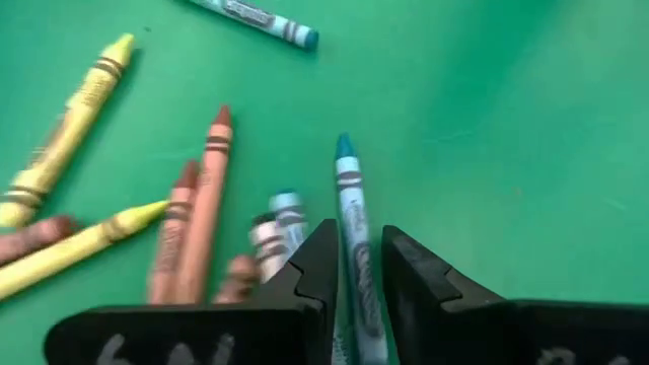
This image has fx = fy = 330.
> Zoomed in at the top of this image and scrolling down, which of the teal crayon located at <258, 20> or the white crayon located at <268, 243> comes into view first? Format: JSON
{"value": "the teal crayon"}
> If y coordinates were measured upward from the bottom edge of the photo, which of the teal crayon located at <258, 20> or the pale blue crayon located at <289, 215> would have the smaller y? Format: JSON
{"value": "the pale blue crayon"}
